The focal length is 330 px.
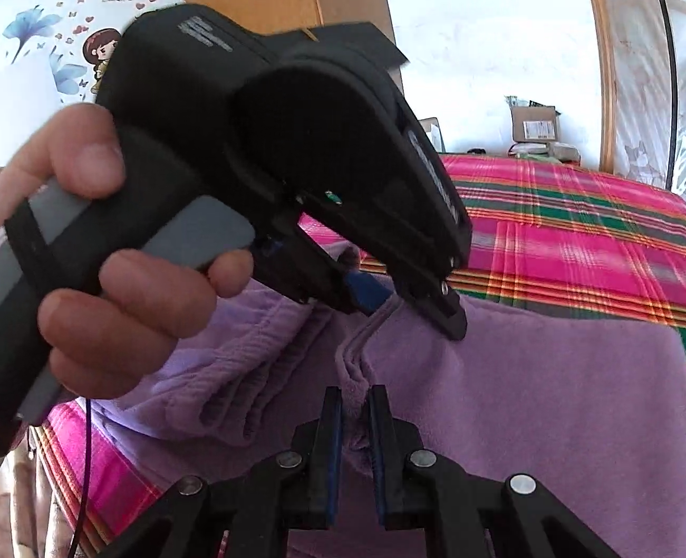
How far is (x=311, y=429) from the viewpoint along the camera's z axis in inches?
3.37

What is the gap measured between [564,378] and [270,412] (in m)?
0.14

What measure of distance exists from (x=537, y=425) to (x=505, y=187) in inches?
13.78

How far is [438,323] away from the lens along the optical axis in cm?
14.3

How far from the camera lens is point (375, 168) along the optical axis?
0.243 feet

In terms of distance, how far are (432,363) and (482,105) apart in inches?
58.89

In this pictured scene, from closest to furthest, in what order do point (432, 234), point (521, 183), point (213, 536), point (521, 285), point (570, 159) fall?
point (213, 536) < point (432, 234) < point (521, 285) < point (521, 183) < point (570, 159)

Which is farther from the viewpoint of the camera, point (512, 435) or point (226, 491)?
point (512, 435)

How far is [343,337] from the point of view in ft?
0.56

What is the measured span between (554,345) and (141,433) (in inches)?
8.64

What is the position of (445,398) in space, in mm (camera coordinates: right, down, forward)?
(43, 50, 126)

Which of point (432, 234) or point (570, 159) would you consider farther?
point (570, 159)

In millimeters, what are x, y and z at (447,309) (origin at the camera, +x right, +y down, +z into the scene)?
(47, 13, 140)

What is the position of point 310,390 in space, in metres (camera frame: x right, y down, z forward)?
(-0.016, 0.053, 0.148)

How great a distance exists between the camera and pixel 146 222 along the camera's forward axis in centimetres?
6.9

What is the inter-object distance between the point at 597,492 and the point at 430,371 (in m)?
0.10

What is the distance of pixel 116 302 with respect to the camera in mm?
65

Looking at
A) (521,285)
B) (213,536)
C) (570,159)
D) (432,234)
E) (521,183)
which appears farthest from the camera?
(570,159)

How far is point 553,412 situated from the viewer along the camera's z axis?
0.369ft

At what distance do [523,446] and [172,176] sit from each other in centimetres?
15.4

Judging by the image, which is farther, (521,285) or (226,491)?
(521,285)

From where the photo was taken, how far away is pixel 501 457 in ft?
0.34

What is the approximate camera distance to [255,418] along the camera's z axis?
140mm
